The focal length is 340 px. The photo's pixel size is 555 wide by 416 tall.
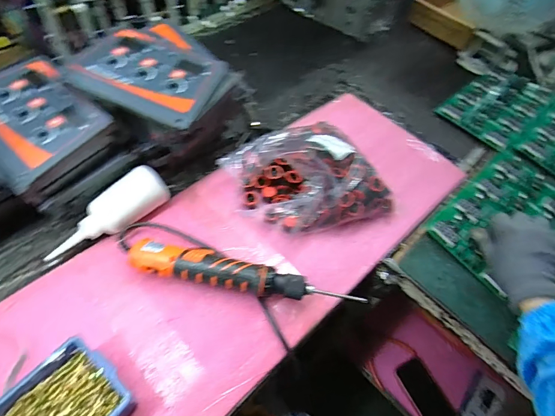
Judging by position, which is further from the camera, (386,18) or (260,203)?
(386,18)

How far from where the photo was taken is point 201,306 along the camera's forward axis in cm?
43.4

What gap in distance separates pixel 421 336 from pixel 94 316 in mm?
715

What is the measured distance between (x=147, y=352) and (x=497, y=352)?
44.7cm

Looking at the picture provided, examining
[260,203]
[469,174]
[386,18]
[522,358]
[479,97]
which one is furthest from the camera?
[386,18]

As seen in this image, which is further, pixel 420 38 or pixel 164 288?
pixel 420 38

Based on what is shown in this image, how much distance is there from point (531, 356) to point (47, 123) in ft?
2.102

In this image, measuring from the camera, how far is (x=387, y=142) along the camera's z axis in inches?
24.37

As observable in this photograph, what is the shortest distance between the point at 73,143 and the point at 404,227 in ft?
1.547

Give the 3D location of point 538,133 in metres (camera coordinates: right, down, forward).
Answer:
(0.465, -0.133, 0.614)

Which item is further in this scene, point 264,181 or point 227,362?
point 264,181

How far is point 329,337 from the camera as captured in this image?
869mm

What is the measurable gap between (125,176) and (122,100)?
105mm

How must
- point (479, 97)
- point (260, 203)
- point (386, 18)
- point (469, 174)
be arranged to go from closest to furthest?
point (260, 203)
point (469, 174)
point (479, 97)
point (386, 18)

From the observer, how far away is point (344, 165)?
502 mm

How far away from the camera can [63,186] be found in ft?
1.478

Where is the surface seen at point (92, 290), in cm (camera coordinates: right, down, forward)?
(-23.9, 10.7, 44.7)

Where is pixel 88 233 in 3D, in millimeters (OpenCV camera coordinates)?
(-255, 35, 465)

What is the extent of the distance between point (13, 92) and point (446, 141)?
69.7 cm

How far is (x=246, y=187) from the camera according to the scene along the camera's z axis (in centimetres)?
53.5

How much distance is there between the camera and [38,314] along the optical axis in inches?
16.69

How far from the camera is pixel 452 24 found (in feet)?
2.491

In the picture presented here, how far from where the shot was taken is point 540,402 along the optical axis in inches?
15.34
